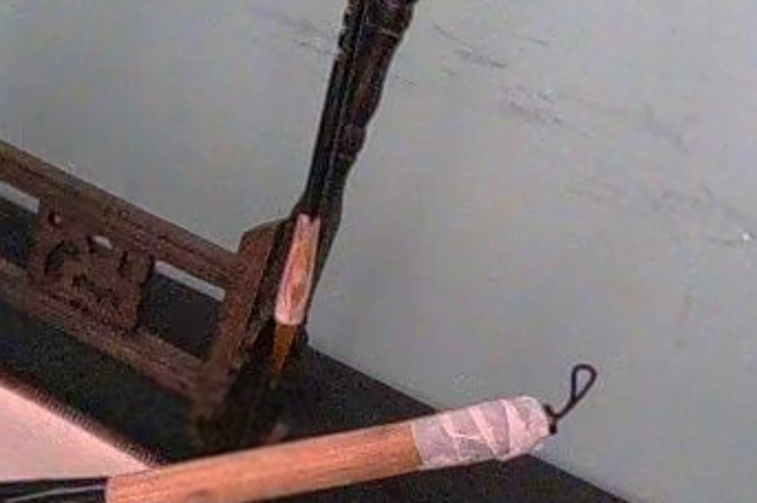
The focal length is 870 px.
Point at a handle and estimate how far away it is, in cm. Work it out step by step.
Position in the image: (504, 431)
Opposite edges: (107, 498), (551, 421)
Span in the image = sqrt((551 - 107)^2 + (498 - 421)^2) = 451 px
Real span ≈ 11.6 cm
Depth = focal length * real span / span in the image = 870 * 11.6 / 451 = 22.4 cm
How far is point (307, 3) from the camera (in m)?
0.430
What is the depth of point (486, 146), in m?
0.432
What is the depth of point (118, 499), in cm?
22.4
